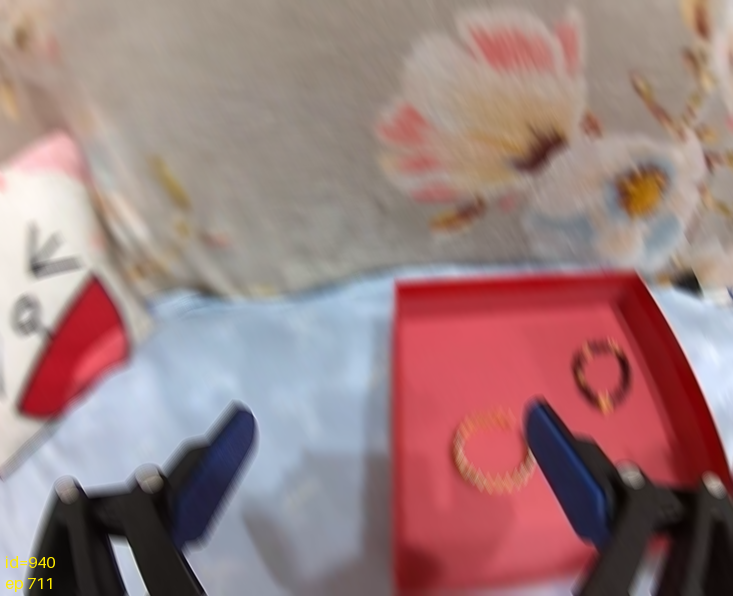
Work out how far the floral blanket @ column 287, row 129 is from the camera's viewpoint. 10.4 inches
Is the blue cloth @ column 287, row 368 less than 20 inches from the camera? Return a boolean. true
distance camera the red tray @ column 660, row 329 8.7 inches
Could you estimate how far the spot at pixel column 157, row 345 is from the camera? 12.8 inches
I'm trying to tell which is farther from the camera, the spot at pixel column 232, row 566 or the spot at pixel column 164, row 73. the spot at pixel column 164, row 73
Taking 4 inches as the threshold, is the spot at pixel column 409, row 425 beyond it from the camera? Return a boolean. true
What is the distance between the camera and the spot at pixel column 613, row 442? 7.9 inches
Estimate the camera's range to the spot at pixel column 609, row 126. 8.4 inches
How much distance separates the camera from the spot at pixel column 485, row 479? 8.1 inches
